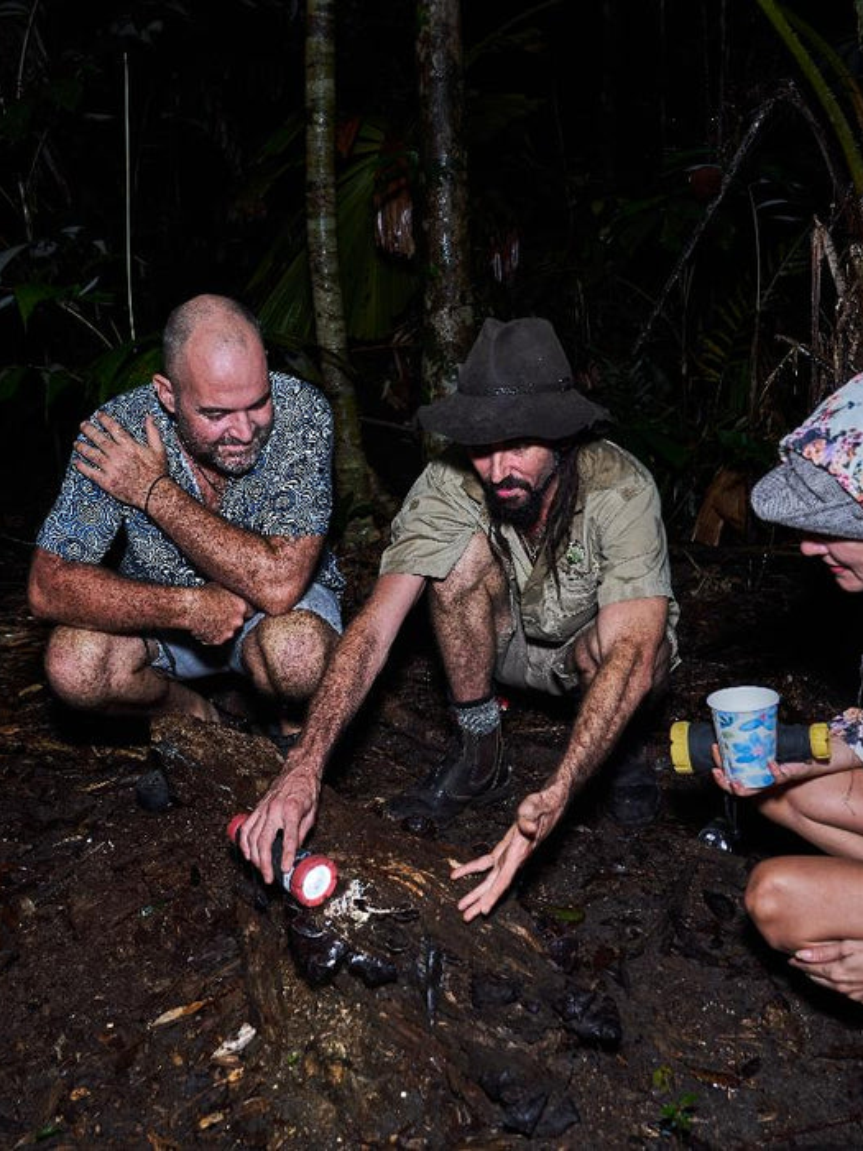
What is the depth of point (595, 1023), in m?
2.420
